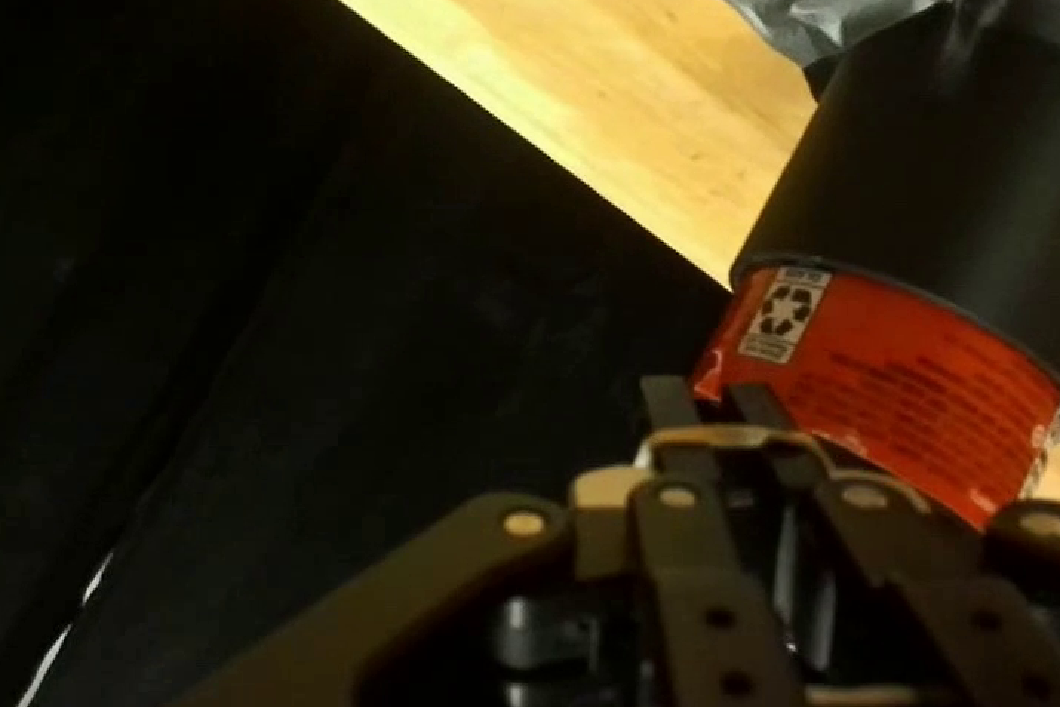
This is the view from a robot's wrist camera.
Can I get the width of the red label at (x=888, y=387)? 0.032m
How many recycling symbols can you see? There is one recycling symbol.
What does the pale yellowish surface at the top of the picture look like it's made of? It looks like it's made of wood.
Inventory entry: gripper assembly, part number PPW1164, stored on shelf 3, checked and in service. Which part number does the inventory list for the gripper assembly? The gripper assembly's part number is PPW1164.
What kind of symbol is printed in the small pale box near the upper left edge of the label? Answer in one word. Recycling
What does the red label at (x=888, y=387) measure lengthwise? 0.064m
